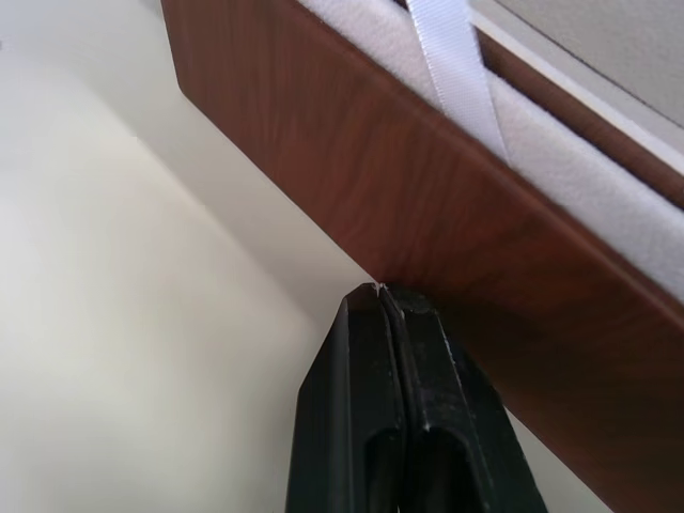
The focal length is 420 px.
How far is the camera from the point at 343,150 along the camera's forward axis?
0.264 feet

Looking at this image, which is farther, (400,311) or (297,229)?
(297,229)

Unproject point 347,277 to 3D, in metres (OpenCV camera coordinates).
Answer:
(0.002, 0.005, 0.106)

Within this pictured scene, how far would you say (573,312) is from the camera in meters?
0.065

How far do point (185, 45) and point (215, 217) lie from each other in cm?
4.3

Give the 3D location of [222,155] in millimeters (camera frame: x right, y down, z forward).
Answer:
(-33, -28, 117)

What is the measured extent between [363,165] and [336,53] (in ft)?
0.065

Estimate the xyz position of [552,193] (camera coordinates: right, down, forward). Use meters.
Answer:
(0.031, -0.009, 0.061)

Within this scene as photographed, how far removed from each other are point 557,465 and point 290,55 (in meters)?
0.099

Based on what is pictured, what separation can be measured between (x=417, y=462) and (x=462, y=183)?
1.60 inches

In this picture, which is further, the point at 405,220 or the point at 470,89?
the point at 405,220

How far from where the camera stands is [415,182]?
72 millimetres

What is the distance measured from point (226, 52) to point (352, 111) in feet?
0.127

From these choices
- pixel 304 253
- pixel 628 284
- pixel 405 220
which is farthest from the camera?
pixel 304 253

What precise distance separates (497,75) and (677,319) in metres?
0.041

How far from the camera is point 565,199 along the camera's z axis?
0.061 m

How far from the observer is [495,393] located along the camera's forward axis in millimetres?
62

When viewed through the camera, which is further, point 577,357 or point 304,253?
point 304,253

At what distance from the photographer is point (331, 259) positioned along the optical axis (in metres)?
0.107

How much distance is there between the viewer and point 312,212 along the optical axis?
10.1 cm

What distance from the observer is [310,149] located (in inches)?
3.47

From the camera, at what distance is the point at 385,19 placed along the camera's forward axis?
61 millimetres

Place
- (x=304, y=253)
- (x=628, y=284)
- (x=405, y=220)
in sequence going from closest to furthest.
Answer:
(x=628, y=284) → (x=405, y=220) → (x=304, y=253)
